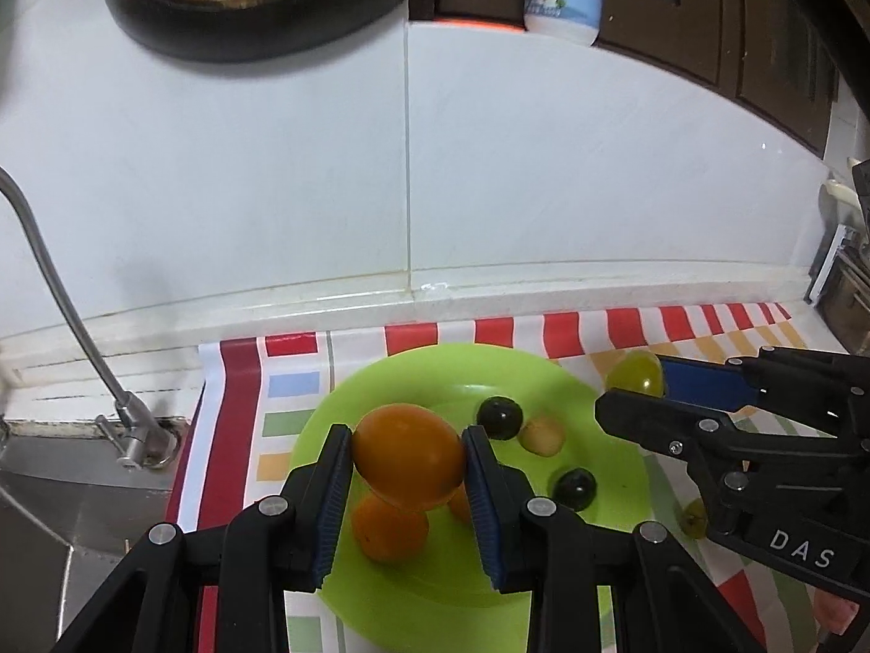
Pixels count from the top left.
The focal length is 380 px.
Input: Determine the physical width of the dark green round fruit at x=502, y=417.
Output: 3.0 cm
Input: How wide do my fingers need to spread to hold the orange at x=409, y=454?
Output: 3.6 cm
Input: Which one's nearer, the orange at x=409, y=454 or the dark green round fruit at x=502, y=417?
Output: the orange
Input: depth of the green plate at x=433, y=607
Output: 15.5 cm
